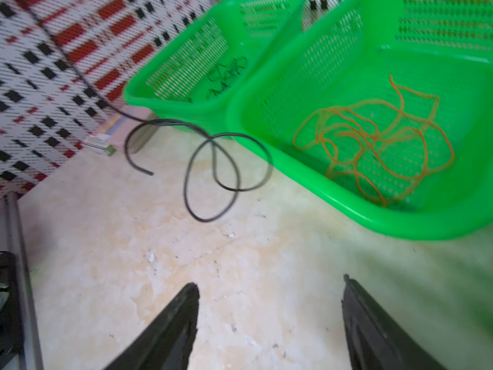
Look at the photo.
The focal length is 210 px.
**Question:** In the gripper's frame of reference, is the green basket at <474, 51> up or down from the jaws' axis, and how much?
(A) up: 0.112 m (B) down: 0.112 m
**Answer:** A

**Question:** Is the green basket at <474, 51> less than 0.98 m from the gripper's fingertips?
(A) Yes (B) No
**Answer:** A

